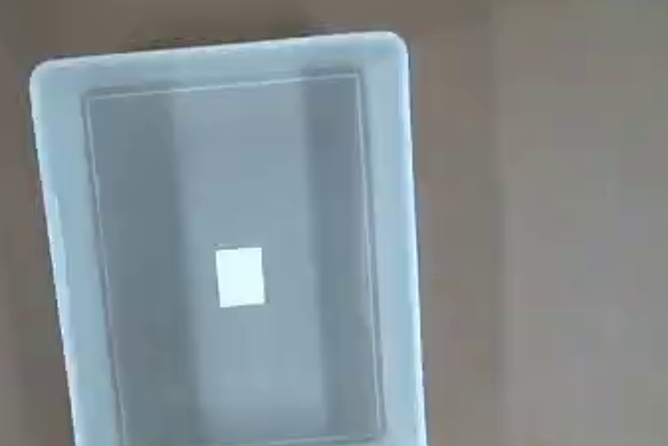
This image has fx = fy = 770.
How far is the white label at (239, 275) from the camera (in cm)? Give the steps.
Real size ≈ 4.6 cm
Opposite edges: (237, 247), (242, 305)
Apparent size = sqrt((242 - 237)^2 + (305 - 247)^2) = 58 px
Distance = focal length * real size / apparent size = 770 * 4.6 / 58 = 61.1 cm
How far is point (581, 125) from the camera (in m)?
0.58
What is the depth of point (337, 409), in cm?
62.5
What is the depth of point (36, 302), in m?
0.61
